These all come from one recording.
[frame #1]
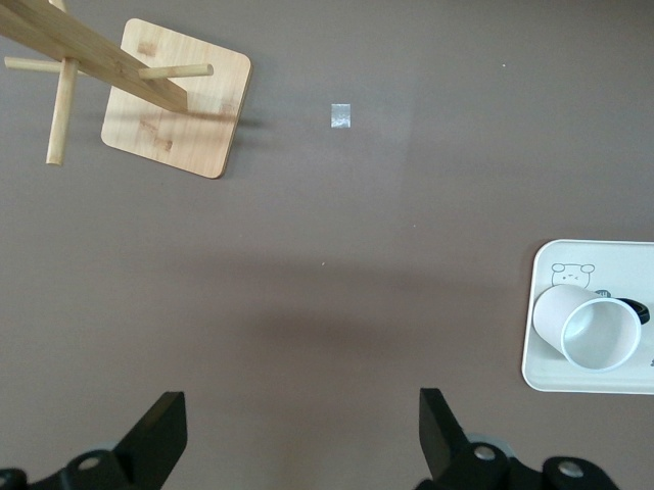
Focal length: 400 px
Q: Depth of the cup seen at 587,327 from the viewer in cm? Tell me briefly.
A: Roughly 54.8 centimeters.
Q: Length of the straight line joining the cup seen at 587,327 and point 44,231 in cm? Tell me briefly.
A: I'd say 75.7 centimeters.
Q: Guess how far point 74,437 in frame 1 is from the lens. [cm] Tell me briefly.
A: Approximately 58.3 centimeters.
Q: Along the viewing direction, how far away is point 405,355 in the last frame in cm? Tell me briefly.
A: Somewhere near 56.2 centimeters.
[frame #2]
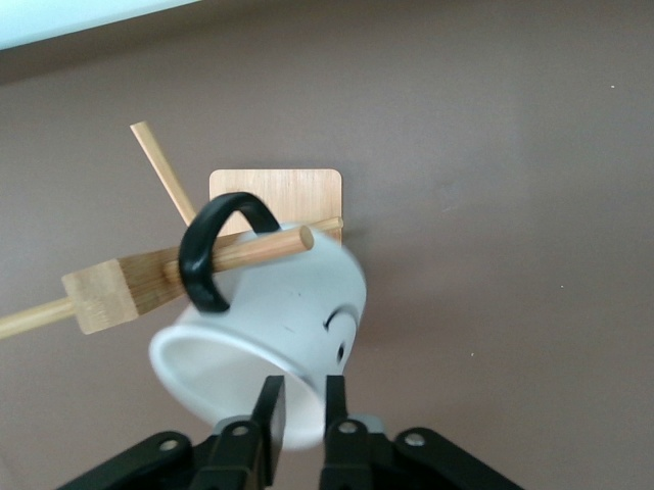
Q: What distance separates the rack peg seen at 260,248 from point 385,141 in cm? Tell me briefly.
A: approx 34.2 centimeters
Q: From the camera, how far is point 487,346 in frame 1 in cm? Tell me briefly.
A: It's about 56.0 centimeters away.
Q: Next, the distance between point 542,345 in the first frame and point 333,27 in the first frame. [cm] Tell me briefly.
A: My estimate is 51.4 centimeters.
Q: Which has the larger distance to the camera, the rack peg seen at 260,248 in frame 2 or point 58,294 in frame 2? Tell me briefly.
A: Point 58,294 in frame 2 is deeper.
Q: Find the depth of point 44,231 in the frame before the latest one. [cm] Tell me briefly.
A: It's about 53.2 centimeters away.
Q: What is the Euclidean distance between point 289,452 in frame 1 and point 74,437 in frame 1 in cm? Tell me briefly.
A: Roughly 32.1 centimeters in a straight line.
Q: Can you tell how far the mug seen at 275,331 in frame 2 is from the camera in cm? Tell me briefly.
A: Roughly 17.5 centimeters from the viewpoint.
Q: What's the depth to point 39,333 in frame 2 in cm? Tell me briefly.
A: About 52.8 centimeters from the camera.
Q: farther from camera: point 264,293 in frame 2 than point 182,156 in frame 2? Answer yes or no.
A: no
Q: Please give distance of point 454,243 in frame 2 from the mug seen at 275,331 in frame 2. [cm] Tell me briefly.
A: Just about 34.3 centimeters.
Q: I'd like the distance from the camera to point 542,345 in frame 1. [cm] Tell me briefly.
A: 55.9 centimeters or so.
